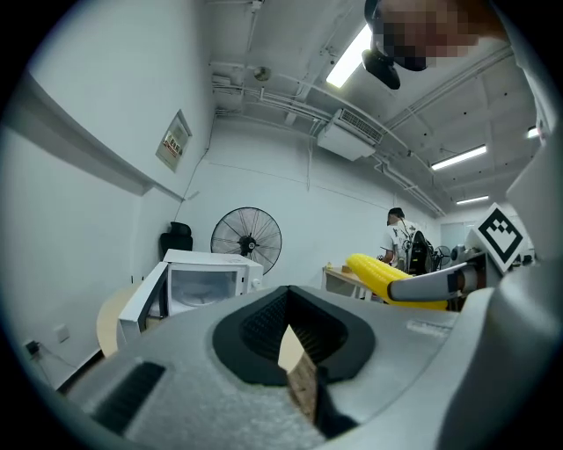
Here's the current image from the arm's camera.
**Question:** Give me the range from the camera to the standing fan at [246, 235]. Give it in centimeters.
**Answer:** 135.5 centimeters

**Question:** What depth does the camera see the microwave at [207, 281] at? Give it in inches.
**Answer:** 27.3 inches

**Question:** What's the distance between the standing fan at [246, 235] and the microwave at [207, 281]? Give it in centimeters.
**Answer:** 69.9 centimeters

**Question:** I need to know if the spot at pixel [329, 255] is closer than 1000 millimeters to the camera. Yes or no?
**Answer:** no

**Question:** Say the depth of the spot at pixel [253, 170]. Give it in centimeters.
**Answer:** 194.9 centimeters

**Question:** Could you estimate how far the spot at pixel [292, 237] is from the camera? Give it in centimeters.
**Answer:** 203.9 centimeters

